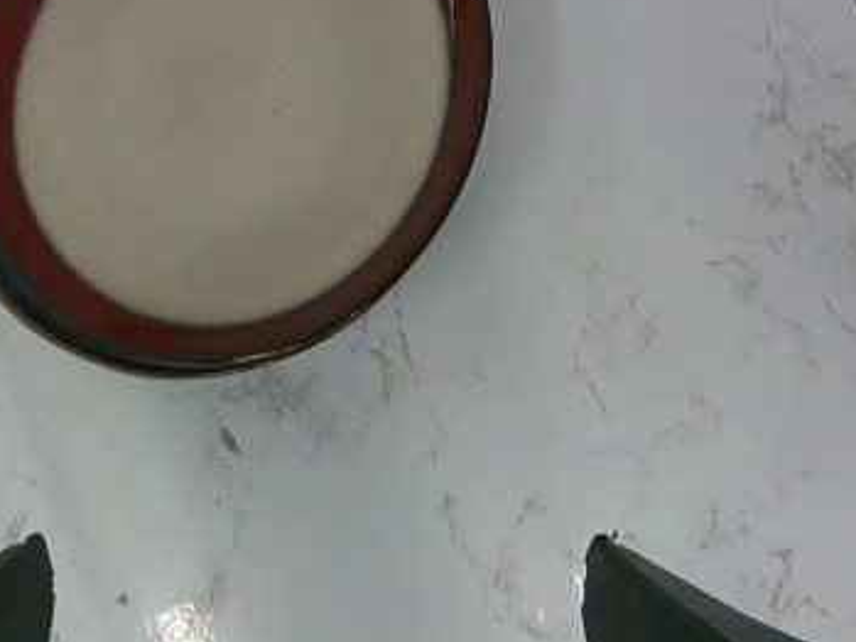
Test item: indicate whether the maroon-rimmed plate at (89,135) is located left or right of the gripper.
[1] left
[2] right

1

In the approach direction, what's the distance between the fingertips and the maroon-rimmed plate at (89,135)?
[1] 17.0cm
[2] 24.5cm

2

